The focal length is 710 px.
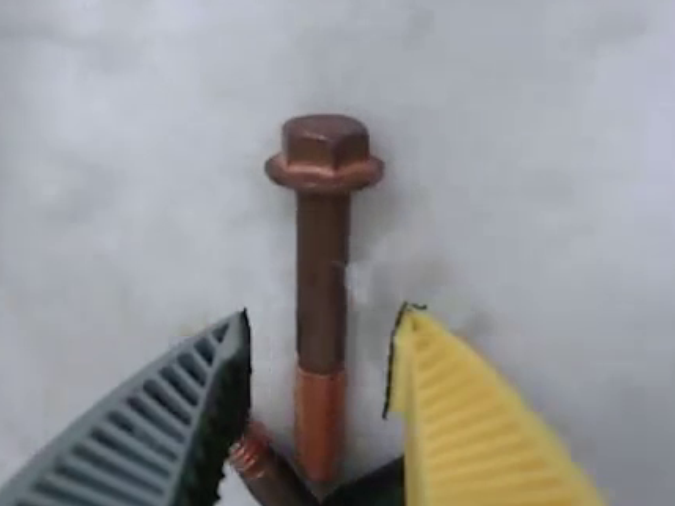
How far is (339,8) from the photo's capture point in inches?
5.22

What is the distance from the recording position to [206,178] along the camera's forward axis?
0.145 metres

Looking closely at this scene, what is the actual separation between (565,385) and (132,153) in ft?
0.339

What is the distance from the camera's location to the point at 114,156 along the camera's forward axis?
0.472ft

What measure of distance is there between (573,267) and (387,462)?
59 millimetres

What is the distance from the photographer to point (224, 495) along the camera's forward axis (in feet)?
0.558

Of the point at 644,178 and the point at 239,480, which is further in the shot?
the point at 239,480

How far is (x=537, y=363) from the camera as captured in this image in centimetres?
15.5

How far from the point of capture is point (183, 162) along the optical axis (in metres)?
0.144

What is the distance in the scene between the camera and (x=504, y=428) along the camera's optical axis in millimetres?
103

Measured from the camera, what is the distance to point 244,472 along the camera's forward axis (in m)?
0.158

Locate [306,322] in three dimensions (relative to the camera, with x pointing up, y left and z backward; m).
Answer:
(-0.014, 0.006, -0.145)

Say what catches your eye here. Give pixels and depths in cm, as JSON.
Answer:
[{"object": "bolt", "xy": [323, 212], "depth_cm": 13.5}]

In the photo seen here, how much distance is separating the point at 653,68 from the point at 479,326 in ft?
0.198

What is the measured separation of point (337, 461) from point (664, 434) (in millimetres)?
70

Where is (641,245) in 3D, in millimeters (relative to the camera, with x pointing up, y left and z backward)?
(2, -60, -145)
